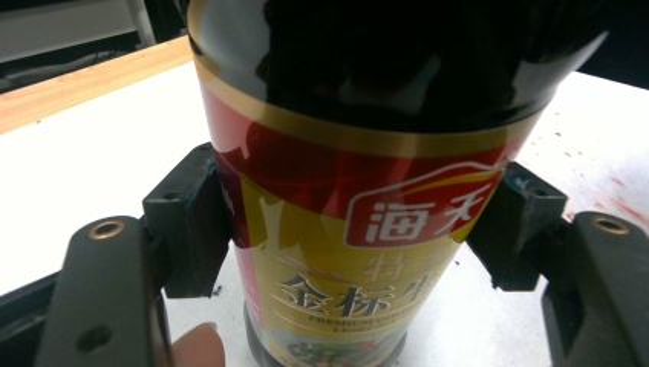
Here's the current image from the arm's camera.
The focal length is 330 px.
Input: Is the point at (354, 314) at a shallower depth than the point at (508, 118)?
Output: no
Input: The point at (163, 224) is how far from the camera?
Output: ~7.3 centimetres
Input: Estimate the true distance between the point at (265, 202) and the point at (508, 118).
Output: ~4.5 centimetres
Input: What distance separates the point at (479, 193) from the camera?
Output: ~6.5 centimetres
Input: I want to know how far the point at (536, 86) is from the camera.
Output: ~5.0 centimetres
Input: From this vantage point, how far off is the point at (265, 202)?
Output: ~6.5 centimetres
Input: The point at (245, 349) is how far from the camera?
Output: ~16.6 centimetres
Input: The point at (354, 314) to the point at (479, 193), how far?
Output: ~4.3 centimetres
